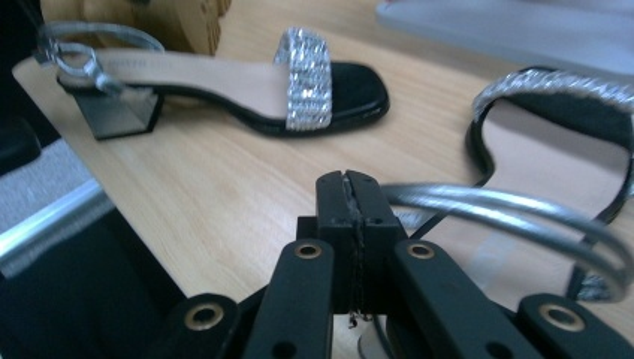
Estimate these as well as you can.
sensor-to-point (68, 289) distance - 10.2 in.
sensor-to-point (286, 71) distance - 10.6 in.
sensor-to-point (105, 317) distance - 9.5 in.
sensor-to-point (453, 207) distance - 4.2 in.
